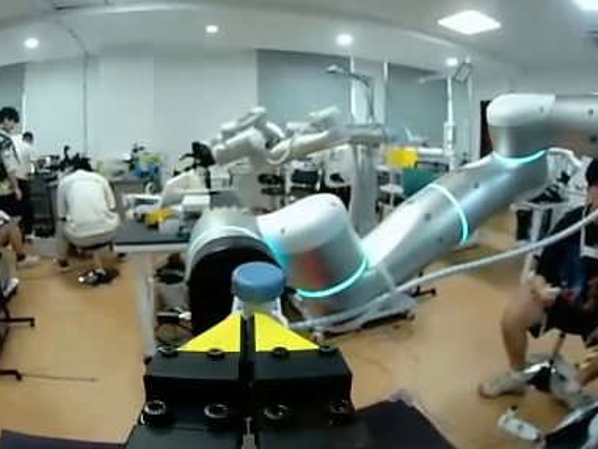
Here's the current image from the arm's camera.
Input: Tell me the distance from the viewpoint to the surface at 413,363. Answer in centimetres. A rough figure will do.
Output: approximately 171 centimetres
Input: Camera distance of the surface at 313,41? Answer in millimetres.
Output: approximately 4264 millimetres
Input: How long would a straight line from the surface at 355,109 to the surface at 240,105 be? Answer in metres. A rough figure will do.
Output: approximately 2.04 metres
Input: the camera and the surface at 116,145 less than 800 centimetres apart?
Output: yes
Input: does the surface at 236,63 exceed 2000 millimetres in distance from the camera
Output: yes
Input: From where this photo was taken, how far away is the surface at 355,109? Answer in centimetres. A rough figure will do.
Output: approximately 553 centimetres
